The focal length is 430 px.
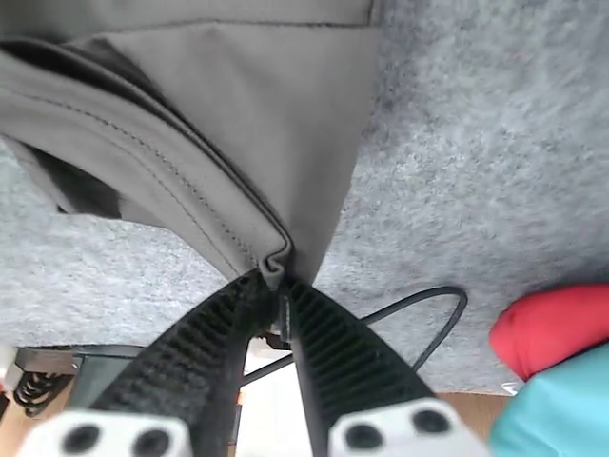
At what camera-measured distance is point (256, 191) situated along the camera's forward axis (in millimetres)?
141

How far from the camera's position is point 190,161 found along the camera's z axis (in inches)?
5.36

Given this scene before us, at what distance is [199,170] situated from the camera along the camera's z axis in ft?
0.45

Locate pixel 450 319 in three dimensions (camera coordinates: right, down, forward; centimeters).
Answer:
(7.9, 5.0, 22.5)

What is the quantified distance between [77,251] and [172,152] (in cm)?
9.3

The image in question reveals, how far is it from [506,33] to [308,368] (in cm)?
10.1

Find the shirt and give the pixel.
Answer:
(239, 114)

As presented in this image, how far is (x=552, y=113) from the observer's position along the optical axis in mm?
134

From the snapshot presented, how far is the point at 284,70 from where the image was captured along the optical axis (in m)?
0.12

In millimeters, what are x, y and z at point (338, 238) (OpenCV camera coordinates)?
(17, 7, 182)

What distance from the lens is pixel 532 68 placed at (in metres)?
0.12

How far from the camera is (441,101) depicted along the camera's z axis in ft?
0.43

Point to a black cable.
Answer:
(445, 291)

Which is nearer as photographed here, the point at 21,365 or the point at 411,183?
the point at 411,183

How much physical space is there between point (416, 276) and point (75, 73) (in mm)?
156

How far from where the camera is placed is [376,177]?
0.510 feet

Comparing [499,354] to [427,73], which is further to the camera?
[499,354]

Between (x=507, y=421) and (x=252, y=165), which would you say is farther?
(x=507, y=421)
